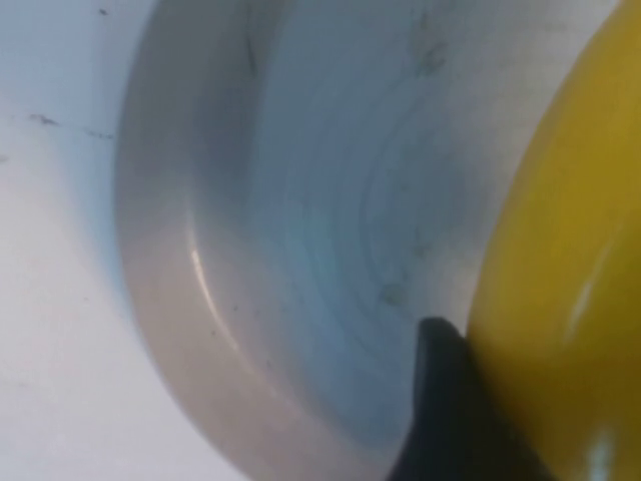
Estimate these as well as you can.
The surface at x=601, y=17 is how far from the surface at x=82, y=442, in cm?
17.4 centimetres
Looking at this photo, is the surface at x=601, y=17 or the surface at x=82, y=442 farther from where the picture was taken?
The surface at x=82, y=442
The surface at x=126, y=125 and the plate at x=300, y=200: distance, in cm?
4.5 centimetres
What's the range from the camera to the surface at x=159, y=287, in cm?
15.4 centimetres
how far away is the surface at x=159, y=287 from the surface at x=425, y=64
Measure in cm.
8.4 centimetres
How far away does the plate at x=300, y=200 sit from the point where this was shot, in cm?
14.4 centimetres
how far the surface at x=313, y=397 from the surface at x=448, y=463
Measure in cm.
10.0 centimetres
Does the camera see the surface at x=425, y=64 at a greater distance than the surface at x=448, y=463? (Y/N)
Y
